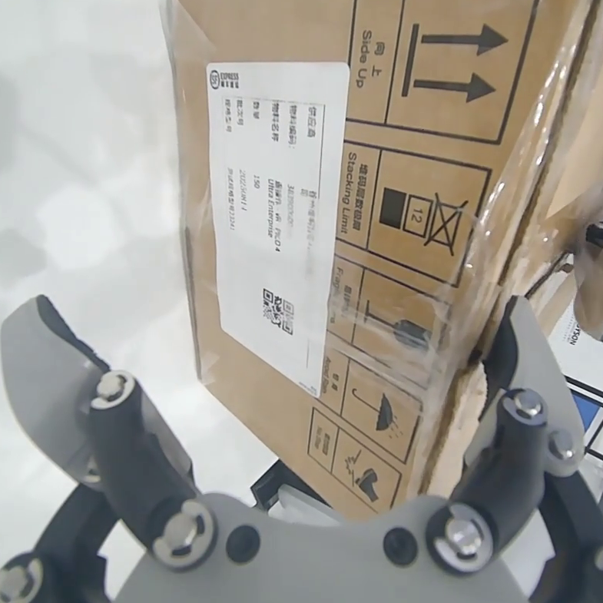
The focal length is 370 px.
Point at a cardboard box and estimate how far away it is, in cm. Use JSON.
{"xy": [466, 32], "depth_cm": 7.8}
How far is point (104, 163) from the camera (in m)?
0.148
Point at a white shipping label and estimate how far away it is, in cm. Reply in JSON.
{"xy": [275, 117], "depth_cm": 12.2}
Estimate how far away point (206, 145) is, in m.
0.153
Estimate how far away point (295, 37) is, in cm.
10.7
